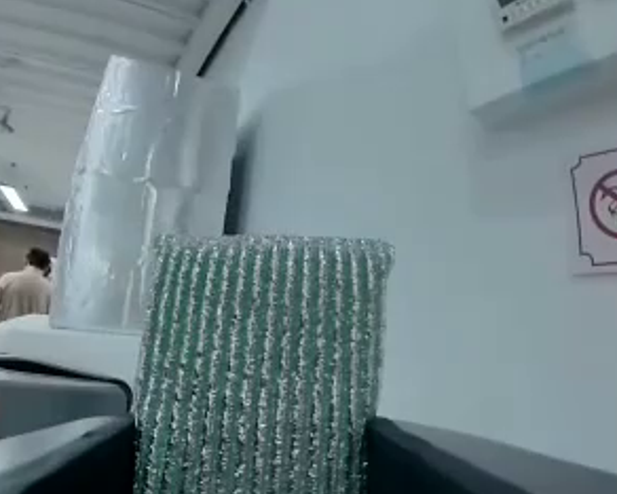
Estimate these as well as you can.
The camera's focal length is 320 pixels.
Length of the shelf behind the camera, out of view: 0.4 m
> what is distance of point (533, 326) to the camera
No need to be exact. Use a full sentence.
Point (533, 326) sits 280 millimeters from the camera.
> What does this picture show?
A gripper holds a ribbed, sparkly scrubbing sponge in front of a pale wall, with a tall clear plastic-looking object to the left and a person in the background.
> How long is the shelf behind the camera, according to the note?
0.4 m
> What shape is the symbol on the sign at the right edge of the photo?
A circle with a slash
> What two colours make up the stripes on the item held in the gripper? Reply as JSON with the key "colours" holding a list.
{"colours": ["green", "silver"]}
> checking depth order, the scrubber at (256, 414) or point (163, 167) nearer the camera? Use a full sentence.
Of the scrubber at (256, 414) and point (163, 167), nearest the camera position is the scrubber at (256, 414).
